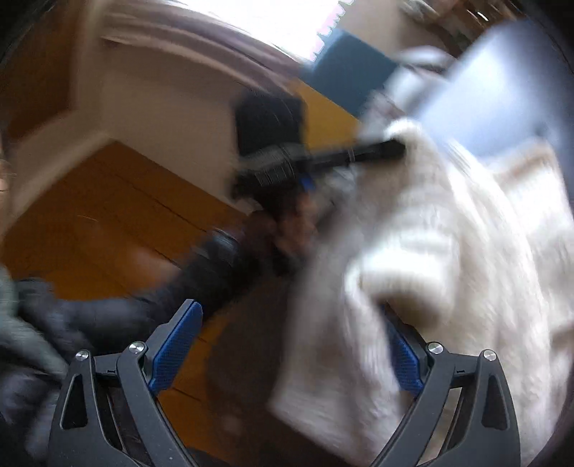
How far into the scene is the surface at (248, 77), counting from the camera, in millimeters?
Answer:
1118
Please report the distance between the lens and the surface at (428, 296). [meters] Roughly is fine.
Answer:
0.11
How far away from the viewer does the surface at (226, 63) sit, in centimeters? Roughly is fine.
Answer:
106
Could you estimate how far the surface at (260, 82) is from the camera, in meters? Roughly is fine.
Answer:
1.13
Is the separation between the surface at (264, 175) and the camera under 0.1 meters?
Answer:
no
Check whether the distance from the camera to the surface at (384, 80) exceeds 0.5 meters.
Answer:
yes
